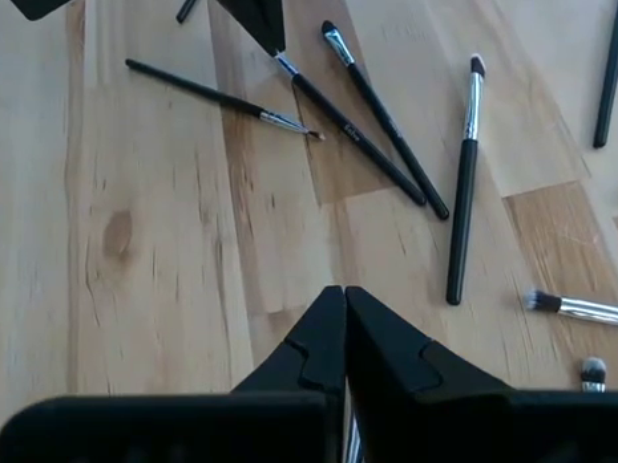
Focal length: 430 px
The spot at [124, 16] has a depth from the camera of 29.1 centimetres.
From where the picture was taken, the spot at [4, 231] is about 24.4 centimetres away.
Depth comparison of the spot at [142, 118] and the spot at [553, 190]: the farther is the spot at [142, 118].
